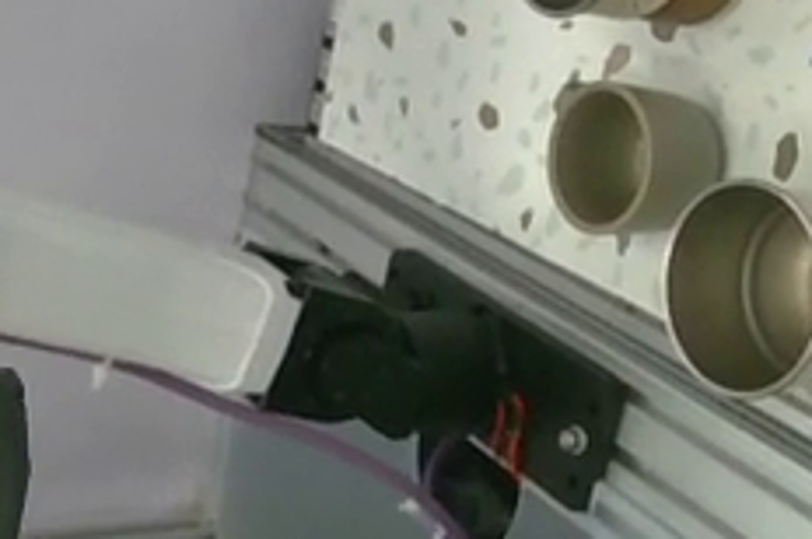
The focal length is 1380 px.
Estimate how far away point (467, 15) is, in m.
0.761
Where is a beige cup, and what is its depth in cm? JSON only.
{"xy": [635, 155], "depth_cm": 62.4}
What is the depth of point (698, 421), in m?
0.607
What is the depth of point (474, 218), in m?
0.755
